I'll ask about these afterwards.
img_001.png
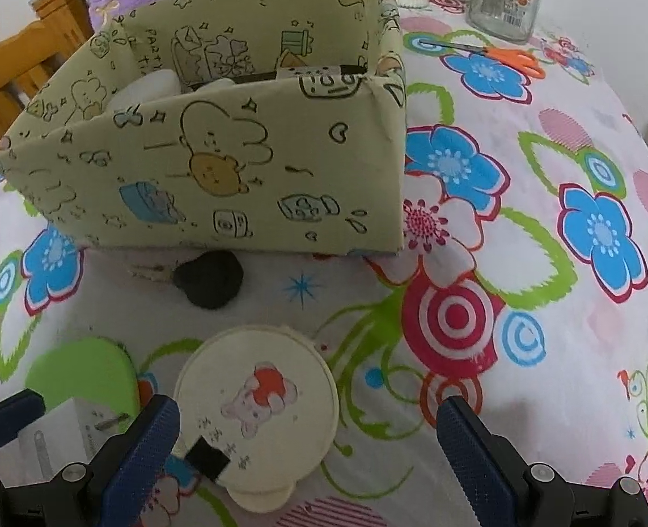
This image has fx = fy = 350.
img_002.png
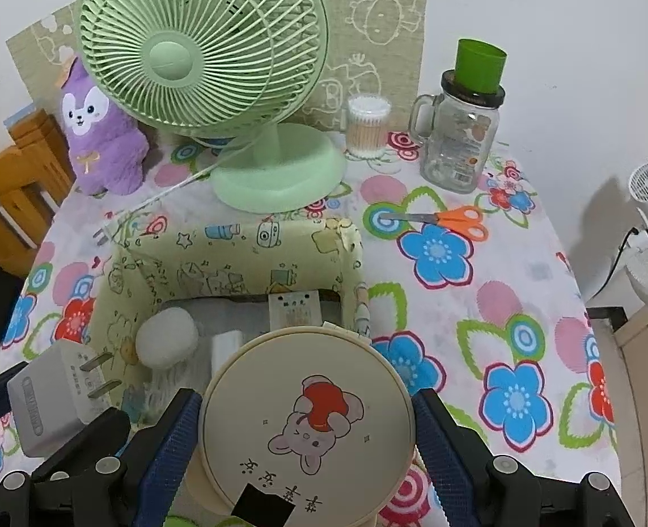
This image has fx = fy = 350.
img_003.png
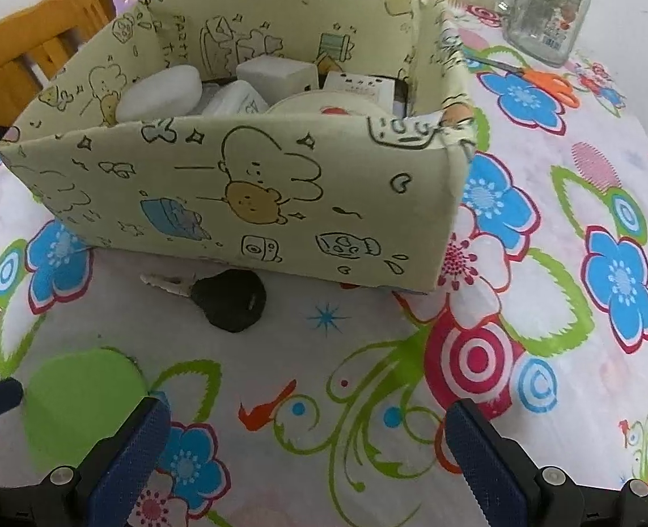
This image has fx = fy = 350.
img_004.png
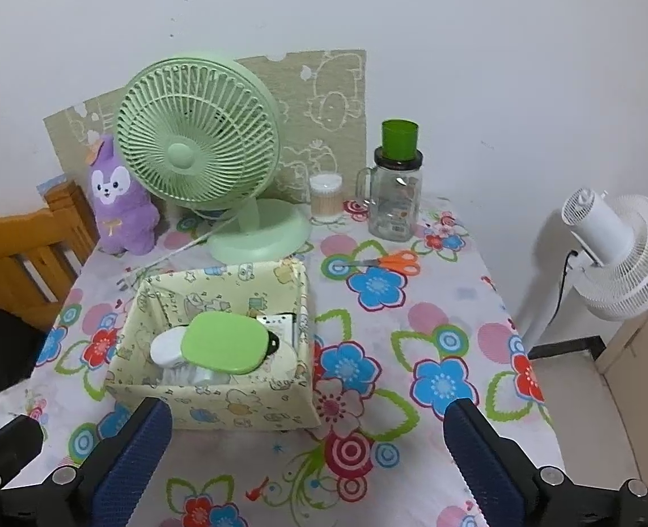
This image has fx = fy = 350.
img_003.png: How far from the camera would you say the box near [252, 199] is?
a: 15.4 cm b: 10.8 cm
b
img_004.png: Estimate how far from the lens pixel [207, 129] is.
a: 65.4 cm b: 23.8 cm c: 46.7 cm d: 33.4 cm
d
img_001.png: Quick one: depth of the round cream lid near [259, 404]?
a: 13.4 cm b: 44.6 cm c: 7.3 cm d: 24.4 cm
a
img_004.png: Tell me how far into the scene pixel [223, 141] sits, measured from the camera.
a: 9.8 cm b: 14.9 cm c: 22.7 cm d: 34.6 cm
d
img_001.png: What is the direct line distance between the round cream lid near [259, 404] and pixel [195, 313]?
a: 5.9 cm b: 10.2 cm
a
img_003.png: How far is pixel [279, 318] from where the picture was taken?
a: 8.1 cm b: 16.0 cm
b
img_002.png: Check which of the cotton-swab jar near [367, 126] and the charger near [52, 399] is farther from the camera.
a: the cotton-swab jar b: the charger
a
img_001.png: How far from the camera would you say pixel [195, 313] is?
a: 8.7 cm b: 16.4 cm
b
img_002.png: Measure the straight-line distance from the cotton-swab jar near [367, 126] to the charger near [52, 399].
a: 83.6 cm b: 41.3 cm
b
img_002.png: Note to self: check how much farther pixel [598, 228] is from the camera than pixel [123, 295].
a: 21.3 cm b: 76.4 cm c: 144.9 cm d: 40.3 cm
d
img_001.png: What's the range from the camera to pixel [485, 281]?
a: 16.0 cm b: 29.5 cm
a
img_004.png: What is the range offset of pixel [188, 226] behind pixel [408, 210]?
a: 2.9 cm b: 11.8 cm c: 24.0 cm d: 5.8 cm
b
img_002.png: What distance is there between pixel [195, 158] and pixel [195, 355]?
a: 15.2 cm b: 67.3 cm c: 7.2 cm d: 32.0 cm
d
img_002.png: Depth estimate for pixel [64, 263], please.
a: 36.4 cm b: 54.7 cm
a
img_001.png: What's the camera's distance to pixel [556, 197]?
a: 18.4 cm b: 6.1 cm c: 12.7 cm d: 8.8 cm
a
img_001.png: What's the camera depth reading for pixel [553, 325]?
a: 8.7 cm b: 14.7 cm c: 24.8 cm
b
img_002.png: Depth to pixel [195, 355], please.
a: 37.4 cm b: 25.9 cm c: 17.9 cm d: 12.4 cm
b
